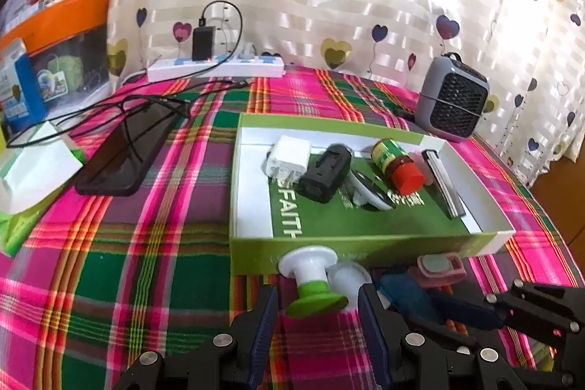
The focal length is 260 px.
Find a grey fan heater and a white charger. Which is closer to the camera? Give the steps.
Grey fan heater: pixel (455, 91), depth ≈ 30.1 cm
White charger: pixel (287, 161), depth ≈ 19.5 cm
Depths: 19.5 < 30.1
Closer to the camera: white charger
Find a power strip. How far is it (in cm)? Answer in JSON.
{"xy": [257, 66], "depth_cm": 37.2}
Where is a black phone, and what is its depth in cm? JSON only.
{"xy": [117, 169], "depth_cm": 17.1}
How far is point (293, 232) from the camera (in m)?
0.174
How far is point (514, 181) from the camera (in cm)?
35.4
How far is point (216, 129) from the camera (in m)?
0.243
